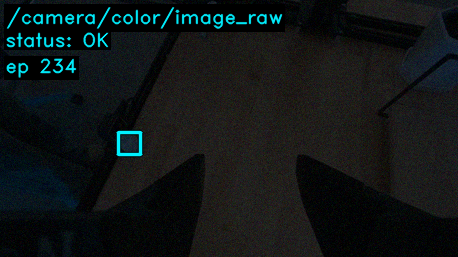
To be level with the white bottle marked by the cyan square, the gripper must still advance 11 inches.
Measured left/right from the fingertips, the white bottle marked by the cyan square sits 8 inches to the left.
